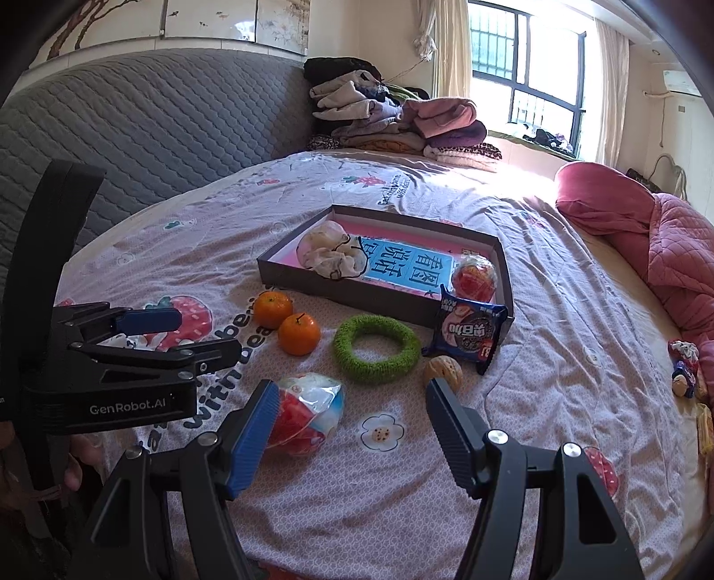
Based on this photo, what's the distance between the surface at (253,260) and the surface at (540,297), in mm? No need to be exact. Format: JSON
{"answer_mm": 418}
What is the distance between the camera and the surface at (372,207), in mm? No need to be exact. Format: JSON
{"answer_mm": 543}
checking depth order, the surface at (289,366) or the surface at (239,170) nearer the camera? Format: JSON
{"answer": "surface at (289,366)"}
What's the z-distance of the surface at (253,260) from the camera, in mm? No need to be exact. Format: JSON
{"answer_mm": 371}
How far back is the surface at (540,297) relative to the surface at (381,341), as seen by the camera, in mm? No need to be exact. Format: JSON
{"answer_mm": 76}
